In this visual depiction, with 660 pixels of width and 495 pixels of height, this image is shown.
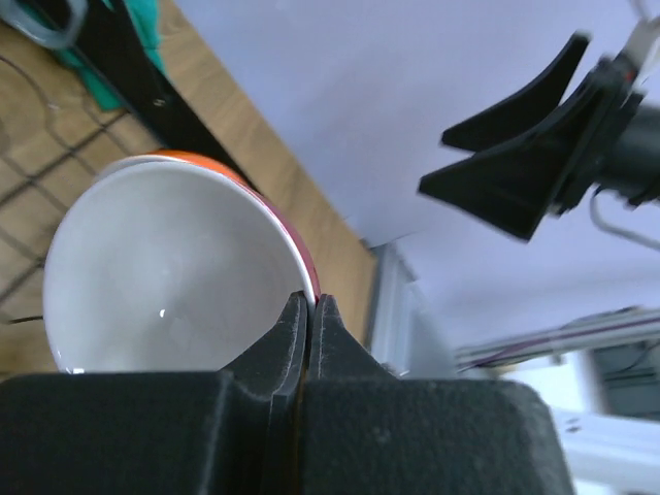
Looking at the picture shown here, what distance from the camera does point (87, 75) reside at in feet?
0.976

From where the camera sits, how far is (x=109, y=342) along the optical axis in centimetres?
15.8

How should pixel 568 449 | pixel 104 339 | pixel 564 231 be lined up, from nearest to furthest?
pixel 104 339
pixel 568 449
pixel 564 231

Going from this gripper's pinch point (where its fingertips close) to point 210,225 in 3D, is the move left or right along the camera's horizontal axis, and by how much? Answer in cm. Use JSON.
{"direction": "left", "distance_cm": 4.0}

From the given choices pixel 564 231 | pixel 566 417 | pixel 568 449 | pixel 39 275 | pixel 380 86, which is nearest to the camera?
pixel 39 275

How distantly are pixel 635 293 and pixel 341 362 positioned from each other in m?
0.733

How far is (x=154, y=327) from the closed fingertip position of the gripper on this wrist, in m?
0.072

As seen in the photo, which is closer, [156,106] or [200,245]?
[200,245]

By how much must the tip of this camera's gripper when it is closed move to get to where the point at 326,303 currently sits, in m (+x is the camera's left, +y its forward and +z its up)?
(-0.004, -0.018, 0.002)

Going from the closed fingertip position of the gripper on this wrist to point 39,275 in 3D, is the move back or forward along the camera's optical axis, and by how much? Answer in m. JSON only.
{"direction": "forward", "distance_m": 0.095}

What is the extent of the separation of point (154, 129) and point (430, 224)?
440mm

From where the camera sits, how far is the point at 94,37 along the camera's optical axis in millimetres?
277

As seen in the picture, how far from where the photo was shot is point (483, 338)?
0.788m

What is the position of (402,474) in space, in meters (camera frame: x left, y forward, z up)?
(-0.005, 0.029, -0.016)

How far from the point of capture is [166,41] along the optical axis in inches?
15.79

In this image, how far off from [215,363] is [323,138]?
0.459 metres

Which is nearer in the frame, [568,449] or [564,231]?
[568,449]

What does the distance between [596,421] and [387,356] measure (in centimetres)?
26.1

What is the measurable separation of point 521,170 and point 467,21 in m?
0.287

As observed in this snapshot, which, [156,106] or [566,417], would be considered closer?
[156,106]

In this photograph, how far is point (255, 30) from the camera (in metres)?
0.484

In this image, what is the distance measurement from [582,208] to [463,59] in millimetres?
269

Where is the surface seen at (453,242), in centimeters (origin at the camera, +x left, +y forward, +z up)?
(-19.5, 65.4, 1.6)

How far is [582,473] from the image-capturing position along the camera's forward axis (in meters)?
0.373

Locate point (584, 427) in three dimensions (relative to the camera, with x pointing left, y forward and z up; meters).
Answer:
(-0.245, 0.389, -0.171)

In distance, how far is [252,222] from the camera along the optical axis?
0.144 m

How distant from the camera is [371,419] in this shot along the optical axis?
31 millimetres
